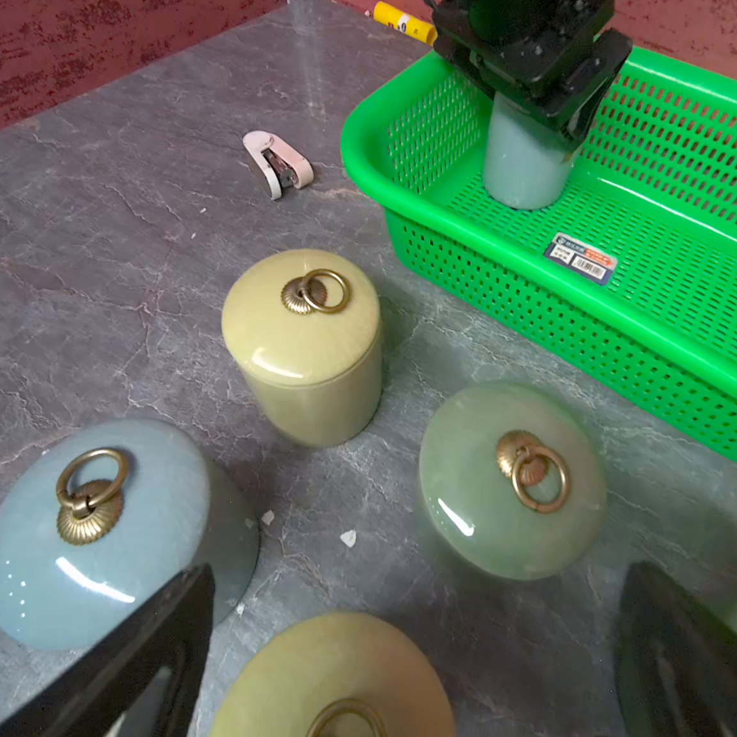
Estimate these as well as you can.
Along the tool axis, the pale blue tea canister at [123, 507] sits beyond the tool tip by 5.5 cm.
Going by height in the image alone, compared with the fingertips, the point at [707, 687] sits lower.
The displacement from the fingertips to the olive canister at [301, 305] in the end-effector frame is 5.4 cm to the left, 1.2 cm up and 13.1 cm forward.
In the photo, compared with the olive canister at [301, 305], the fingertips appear lower.
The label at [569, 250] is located 32.7 cm from the end effector's fingertips.
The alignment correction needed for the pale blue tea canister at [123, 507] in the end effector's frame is 10.8 cm to the left and 3.3 cm down.
